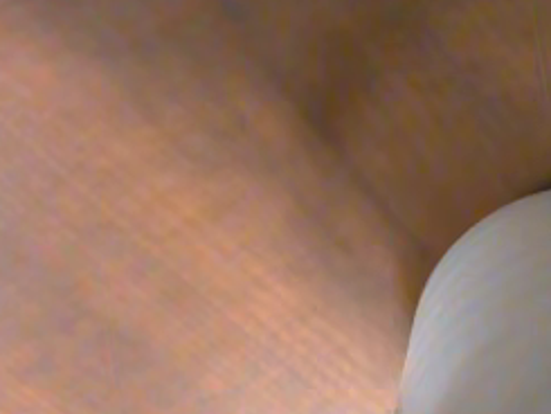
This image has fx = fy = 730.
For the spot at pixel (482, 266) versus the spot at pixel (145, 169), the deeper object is the spot at pixel (145, 169).
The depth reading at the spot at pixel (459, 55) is 12.8 centimeters.
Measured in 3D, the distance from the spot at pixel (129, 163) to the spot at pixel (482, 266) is 6.3 centimeters.
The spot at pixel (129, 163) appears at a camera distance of 13.2 centimeters.
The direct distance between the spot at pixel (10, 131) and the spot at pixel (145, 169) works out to 2.3 centimeters.
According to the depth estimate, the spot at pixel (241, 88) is 12.9 centimeters from the camera.
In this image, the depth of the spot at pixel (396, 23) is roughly 12.7 centimeters.
